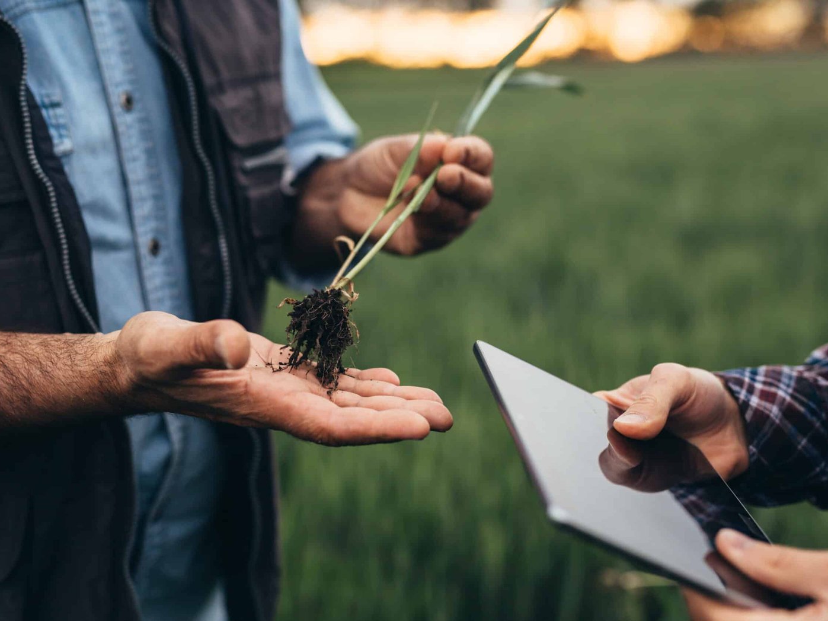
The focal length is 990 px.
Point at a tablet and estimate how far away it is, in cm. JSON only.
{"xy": [623, 484], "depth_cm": 46.4}
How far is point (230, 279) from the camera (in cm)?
67.1
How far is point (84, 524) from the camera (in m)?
0.591
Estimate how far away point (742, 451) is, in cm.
57.3
